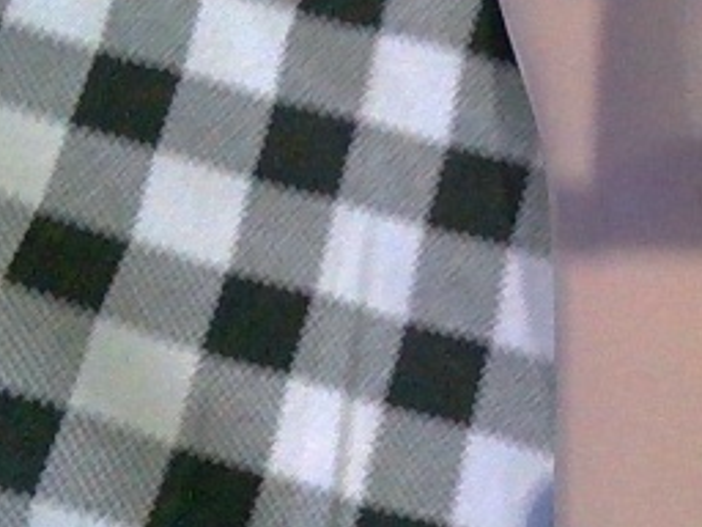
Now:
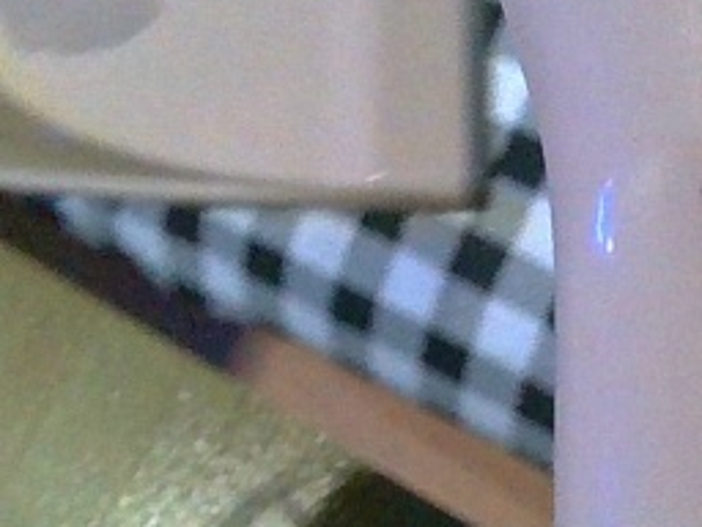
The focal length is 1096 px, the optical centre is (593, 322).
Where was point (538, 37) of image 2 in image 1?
moved
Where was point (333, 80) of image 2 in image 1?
out of view
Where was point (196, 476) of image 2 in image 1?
out of view
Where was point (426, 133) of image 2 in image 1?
out of view
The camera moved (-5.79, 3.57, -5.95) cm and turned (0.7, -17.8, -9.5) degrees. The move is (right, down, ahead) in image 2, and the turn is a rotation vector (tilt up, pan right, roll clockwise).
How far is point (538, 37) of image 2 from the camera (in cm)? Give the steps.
In image 1: it moved, so can't triangulate
Depth by eye ≈ 8.7 cm
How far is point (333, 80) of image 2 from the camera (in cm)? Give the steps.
In image 1: out of view, so can't triangulate
Depth by eye ≈ 20.8 cm
